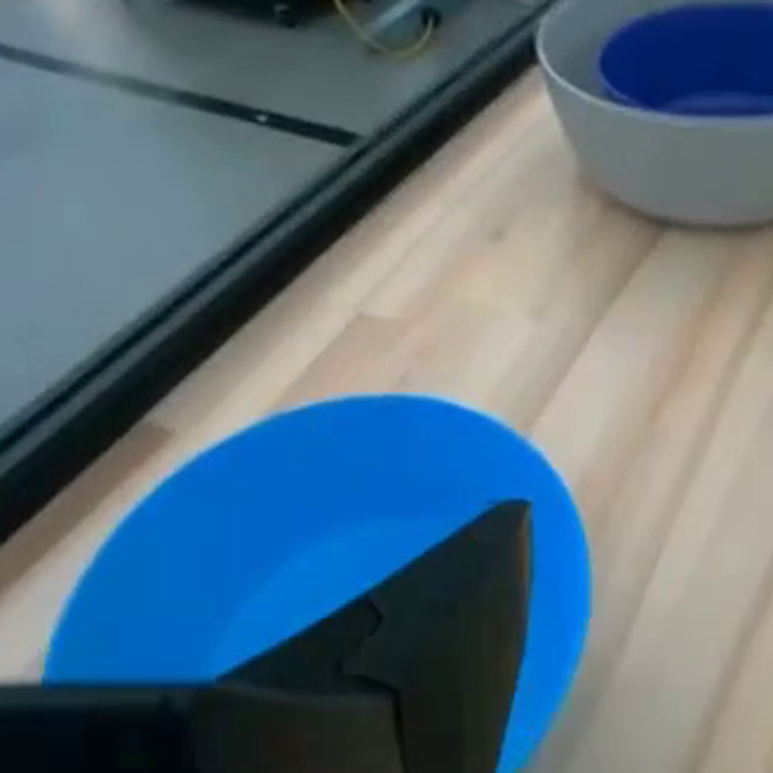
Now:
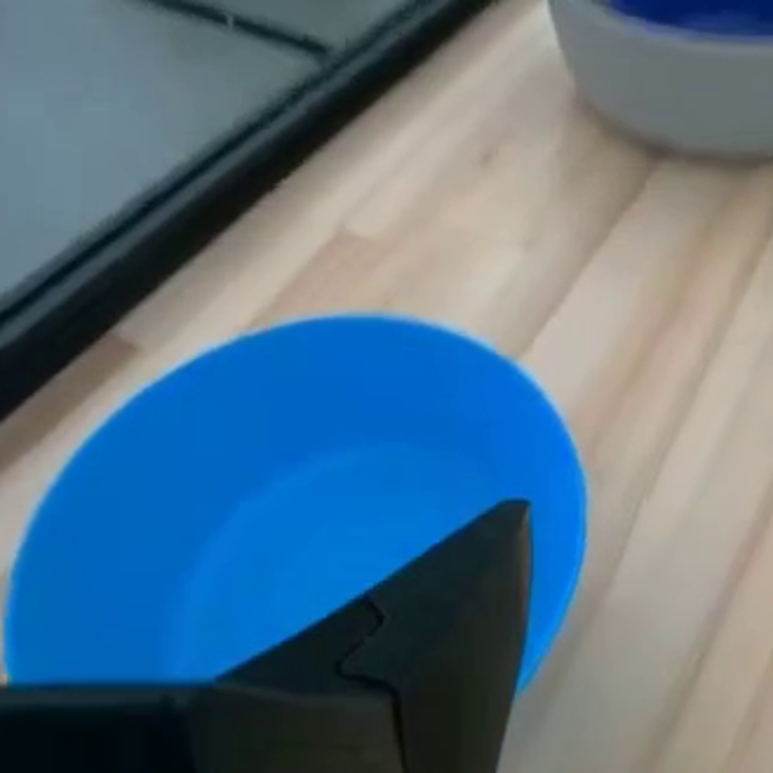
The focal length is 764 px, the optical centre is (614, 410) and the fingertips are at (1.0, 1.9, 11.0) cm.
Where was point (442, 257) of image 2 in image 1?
[457, 330]
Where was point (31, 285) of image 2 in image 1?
[75, 377]
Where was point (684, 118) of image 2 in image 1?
[681, 195]
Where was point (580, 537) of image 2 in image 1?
[585, 601]
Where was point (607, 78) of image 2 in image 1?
[608, 159]
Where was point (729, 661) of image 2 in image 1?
[744, 721]
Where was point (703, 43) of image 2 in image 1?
[695, 123]
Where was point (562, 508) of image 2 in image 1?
[566, 572]
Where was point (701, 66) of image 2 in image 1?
[694, 143]
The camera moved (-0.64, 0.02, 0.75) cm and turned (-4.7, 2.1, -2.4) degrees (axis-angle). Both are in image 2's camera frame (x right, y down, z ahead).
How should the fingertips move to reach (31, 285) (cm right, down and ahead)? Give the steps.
Match in image 1: (75, 377)
Lens distortion: small
Without the rotation = (75, 377) rotated by (4.7, -2.1, 2.4) degrees = (30, 288)
Shift in y = 288 - 285 = 3 px, too small to triangulate
Depth by eye ≈ 24.9 cm
Right of the camera ≈ -19.3 cm
Down from the camera ≈ -4.1 cm
From the fingertips = (right, down, depth) - fingertips = (-19.3, -4.1, 24.9) - (1.0, 1.9, 11.0) = (-20.3, -6.0, 13.9) cm
Between the fingers? no
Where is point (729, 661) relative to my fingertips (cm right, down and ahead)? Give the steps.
Match in image 1: (744, 721)
Lens distortion: small
Without the rotation = (744, 721) rotated by (4.7, -2.1, 2.4) degrees = (701, 653)
Shift in x = 701 - 729 = -28 px
Pixels from centre = 701 - 614 = 87 px
Depth = (focal length × move right - pixels from centre × move ahead) / shift = (764 × (-0.64) - 87 × 0.75) / (-28) = (-488.96 - 65.25) / (-28) = -554.21 / (-28) = 19.8 cm
Right of the camera = (x - centre x) × depth / focal length = (729 - 614) × 19.8 / 764 = 3.0 cm
Down from the camera = (y - centre y) × depth / focal length = (661 - 410) × 19.8 / 764 = 6.5 cm
From the fingertips = (right, down, depth) - fingertips = (3.0, 6.5, 19.8) - (1.0, 1.9, 11.0) = (2.0, 4.6, 8.8) cm
Between the fingers? no
